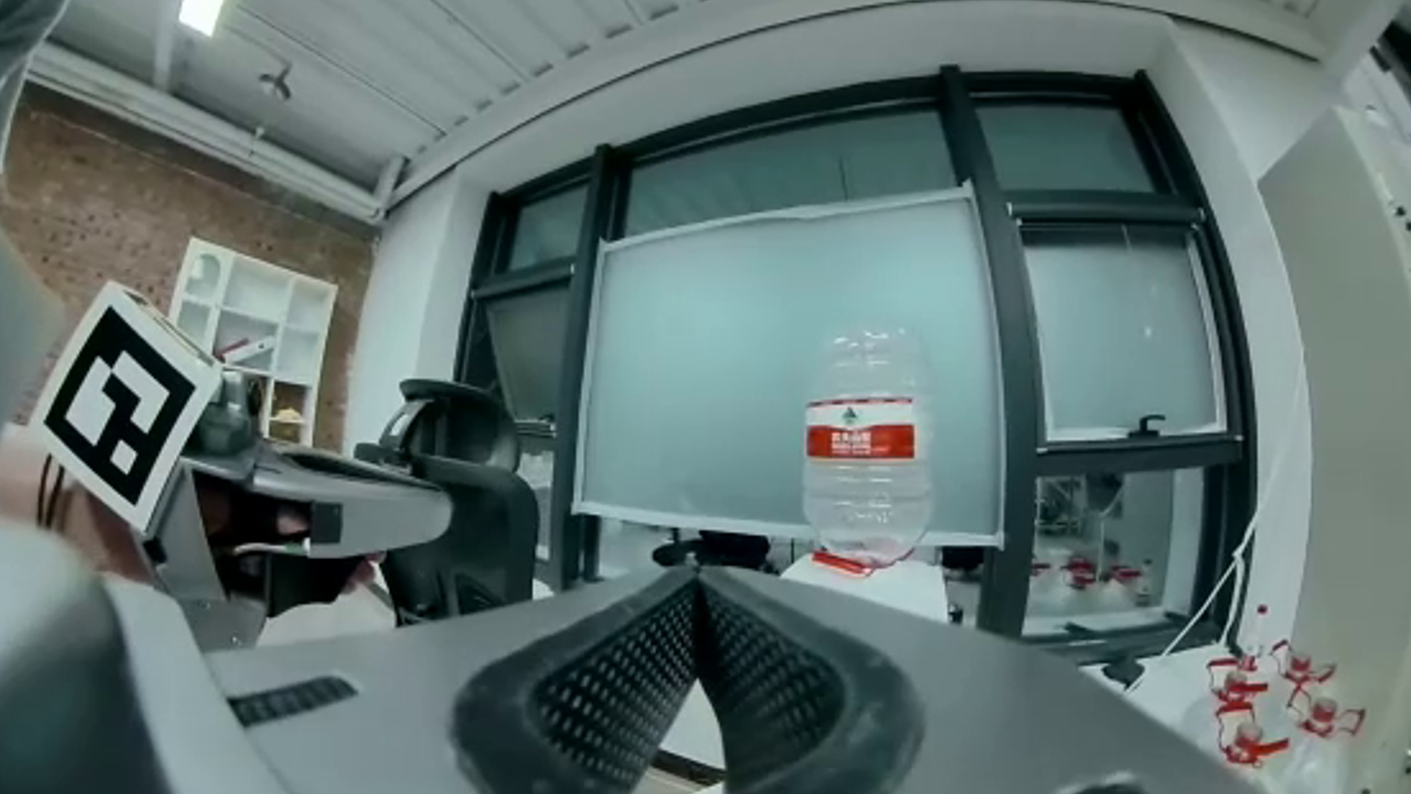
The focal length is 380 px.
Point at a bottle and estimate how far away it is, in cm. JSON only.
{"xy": [869, 482], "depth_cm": 57.6}
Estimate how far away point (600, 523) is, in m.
1.606
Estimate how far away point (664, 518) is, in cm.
139.1
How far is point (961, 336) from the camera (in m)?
1.111
